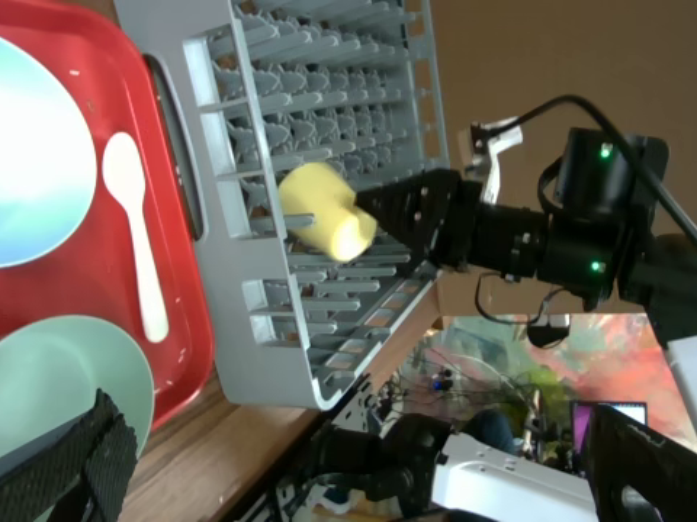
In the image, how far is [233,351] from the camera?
418 millimetres

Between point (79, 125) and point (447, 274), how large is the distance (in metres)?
0.833

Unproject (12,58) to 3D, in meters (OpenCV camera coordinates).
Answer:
(-0.177, -0.107, 0.249)

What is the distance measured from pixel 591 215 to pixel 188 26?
1.055 ft

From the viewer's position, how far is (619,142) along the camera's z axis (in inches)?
12.75

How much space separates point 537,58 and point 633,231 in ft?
1.894

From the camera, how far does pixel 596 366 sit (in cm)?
261.6

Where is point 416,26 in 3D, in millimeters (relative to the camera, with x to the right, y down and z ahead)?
(105, -362, 723)

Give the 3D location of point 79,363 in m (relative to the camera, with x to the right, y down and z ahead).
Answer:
(-0.179, 0.068, 0.315)

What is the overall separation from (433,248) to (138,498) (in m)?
0.298

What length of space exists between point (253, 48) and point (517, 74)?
0.569 meters

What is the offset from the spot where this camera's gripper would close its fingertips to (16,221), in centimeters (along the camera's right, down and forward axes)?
(-19.3, -5.7, 17.9)

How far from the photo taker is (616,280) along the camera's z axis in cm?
35.4

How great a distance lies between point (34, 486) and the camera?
6.9 centimetres

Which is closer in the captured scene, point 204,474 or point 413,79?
point 204,474

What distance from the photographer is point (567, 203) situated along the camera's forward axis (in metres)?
0.351

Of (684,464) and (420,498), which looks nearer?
(684,464)

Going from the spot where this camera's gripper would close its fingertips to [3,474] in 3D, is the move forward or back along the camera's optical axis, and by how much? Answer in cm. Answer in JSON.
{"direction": "back", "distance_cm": 2.9}

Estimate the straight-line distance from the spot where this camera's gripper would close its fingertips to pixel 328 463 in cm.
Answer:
47.2

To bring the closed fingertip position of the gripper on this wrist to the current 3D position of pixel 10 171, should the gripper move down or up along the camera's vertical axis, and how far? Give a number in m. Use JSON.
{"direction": "up", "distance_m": 0.087}

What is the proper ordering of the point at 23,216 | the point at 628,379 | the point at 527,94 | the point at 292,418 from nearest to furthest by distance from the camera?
1. the point at 23,216
2. the point at 292,418
3. the point at 527,94
4. the point at 628,379

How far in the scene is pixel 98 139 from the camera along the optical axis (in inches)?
13.21

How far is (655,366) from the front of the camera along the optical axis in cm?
248.4

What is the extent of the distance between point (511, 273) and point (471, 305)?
63.9cm

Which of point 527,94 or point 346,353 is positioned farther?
point 527,94

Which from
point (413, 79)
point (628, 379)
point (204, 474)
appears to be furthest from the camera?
point (628, 379)

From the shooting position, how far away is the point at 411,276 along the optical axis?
26.81 inches
